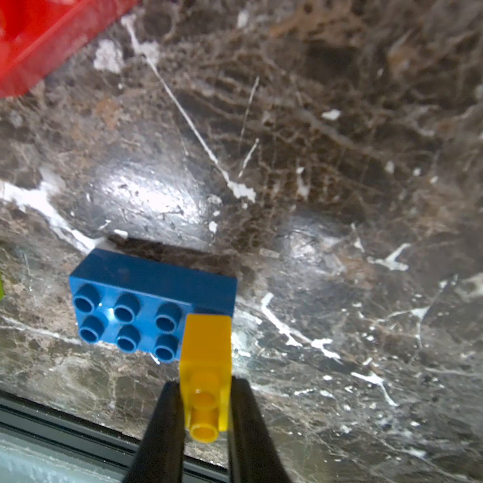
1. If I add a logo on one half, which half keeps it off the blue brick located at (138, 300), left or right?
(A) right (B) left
(A) right
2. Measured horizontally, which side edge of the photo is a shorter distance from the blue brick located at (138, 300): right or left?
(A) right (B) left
(B) left
